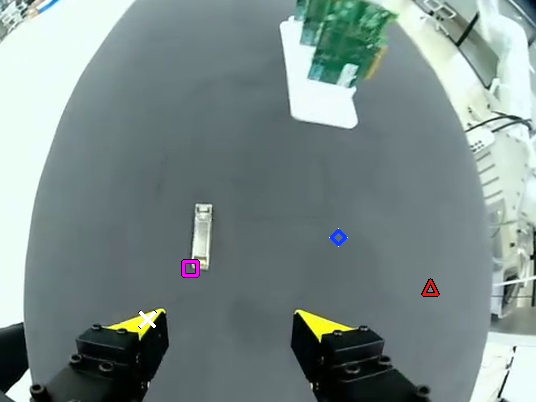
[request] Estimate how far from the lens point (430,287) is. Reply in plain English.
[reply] Estimated at 214 mm.
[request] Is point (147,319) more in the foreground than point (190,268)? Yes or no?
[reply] yes
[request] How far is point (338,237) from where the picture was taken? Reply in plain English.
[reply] 218 mm, roughly.
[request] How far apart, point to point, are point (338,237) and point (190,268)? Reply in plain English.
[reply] 141 mm
